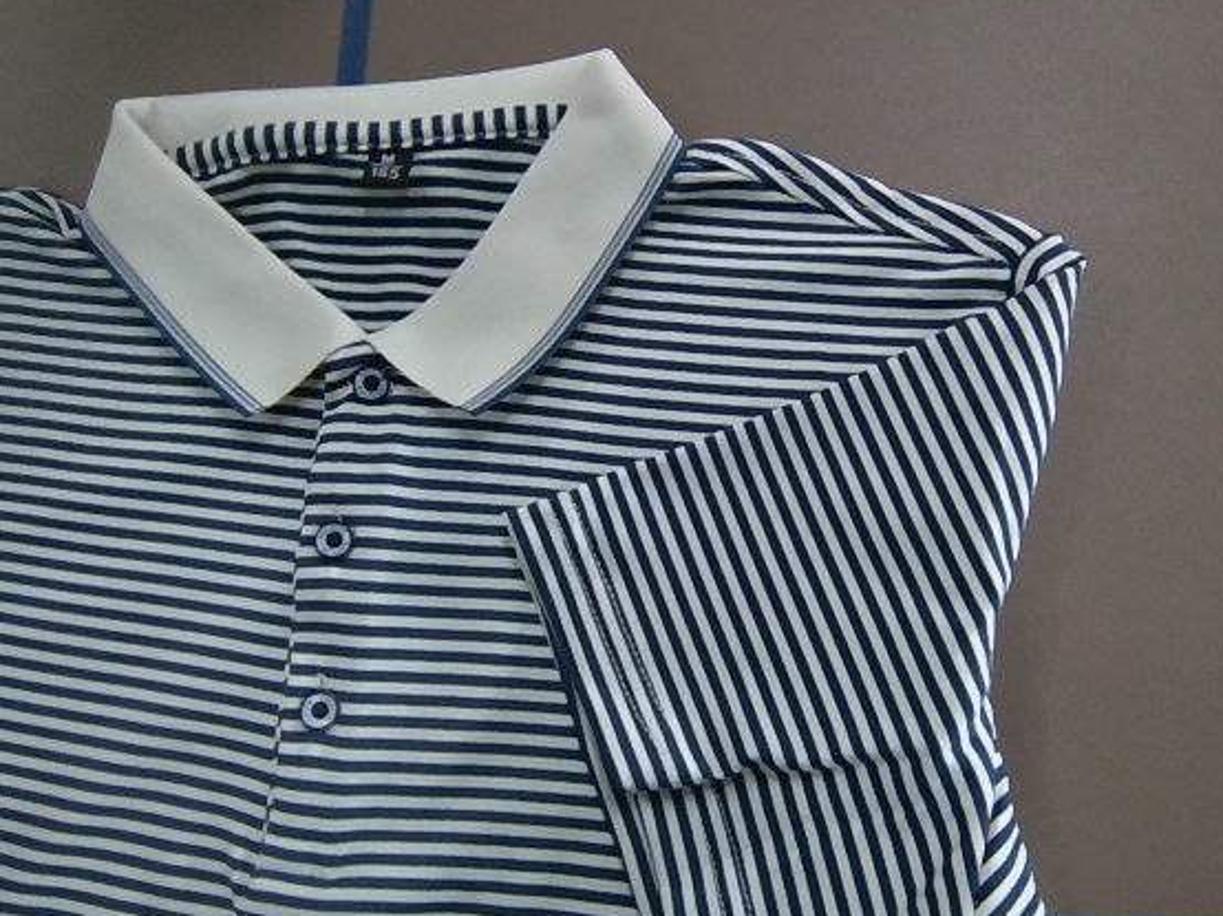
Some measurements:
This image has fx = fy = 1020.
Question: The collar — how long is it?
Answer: ~16.7cm

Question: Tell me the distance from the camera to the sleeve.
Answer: ~29.3cm

